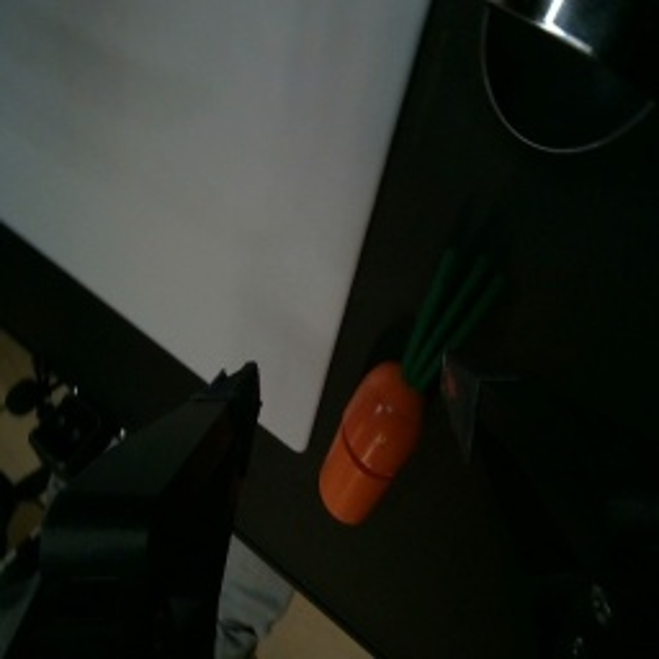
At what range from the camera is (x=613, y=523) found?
0.071 metres

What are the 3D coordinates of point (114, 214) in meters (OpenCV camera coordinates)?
(-0.154, -0.060, 0.285)

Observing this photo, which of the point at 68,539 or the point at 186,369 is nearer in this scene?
the point at 68,539

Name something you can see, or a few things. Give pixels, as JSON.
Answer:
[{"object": "metal bowl", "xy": [580, 52]}, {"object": "carrot", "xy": [374, 444]}]

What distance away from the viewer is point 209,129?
225 mm

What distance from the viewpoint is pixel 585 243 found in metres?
0.160

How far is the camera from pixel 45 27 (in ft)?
0.866

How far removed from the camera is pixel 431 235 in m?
0.188

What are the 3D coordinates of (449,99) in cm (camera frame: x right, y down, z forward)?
(4.9, -7.1, 16.7)

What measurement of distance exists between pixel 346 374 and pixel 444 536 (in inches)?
3.65

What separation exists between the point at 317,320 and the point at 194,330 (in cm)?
10.2

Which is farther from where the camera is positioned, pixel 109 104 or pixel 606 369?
pixel 109 104

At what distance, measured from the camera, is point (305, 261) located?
0.221 meters

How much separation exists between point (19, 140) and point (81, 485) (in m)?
0.337

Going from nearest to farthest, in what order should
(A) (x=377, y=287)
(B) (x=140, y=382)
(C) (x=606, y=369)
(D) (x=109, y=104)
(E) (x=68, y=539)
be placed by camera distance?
(E) (x=68, y=539) → (C) (x=606, y=369) → (A) (x=377, y=287) → (D) (x=109, y=104) → (B) (x=140, y=382)

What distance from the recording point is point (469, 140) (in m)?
0.168

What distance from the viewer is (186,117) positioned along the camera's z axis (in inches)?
9.03

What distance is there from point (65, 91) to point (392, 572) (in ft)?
1.078
